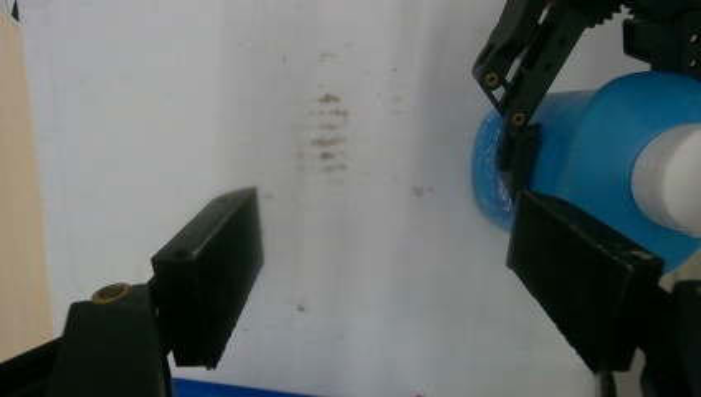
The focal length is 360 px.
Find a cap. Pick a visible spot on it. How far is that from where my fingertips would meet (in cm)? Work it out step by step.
Where the fingertips would meet: at (381, 222), depth ≈ 11.4 cm
Cap: at (673, 181), depth ≈ 9.9 cm
Forward = object depth − fingertip depth = 9.9 − 11.4 = -1.5 cm
Right of the fingertips ≈ 8.0 cm
Down from the fingertips ≈ -1.2 cm
Straight-line distance = √(forward² + right² + down²) = √((-1.5)² + 8.0² + (-1.2)²) = 8.2 cm
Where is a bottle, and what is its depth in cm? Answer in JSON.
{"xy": [610, 166], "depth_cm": 11.8}
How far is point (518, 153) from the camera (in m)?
0.163
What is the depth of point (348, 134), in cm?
28.9
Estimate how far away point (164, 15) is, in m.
0.288
